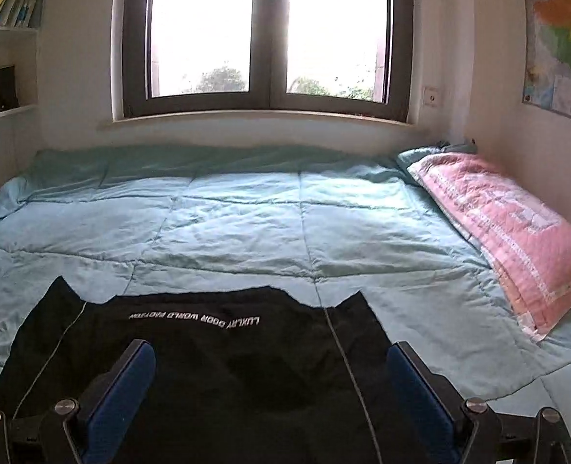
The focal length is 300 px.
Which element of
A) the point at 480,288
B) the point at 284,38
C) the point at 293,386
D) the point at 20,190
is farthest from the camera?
the point at 284,38

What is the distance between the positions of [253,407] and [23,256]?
0.669 metres

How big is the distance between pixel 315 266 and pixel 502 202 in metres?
0.629

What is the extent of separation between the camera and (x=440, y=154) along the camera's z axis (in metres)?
0.987

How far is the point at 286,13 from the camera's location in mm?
1034

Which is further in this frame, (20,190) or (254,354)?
(20,190)

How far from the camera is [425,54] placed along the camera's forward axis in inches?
41.21

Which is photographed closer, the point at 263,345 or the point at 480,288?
the point at 263,345

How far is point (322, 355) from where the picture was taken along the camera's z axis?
390mm

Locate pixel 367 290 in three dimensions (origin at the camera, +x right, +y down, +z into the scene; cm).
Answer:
(15.9, 11.1, 55.8)

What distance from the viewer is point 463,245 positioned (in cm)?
72.2

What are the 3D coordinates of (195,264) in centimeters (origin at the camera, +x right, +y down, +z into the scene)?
(-18.1, 6.4, 58.5)

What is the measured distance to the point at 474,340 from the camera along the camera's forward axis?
43.1 centimetres

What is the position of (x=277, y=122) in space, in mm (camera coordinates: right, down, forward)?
(-26, -424, 1108)

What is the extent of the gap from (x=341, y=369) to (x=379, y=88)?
1.290 m

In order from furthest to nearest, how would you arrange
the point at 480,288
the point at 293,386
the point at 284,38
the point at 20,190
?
the point at 284,38 > the point at 20,190 > the point at 480,288 > the point at 293,386

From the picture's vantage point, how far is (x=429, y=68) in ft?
3.513

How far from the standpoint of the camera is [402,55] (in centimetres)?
114.9

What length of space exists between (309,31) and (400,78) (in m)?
0.468

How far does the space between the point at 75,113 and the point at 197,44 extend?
592mm

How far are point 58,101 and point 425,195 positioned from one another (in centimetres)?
154.9

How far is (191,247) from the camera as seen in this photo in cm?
63.8

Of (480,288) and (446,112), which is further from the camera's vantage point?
(446,112)
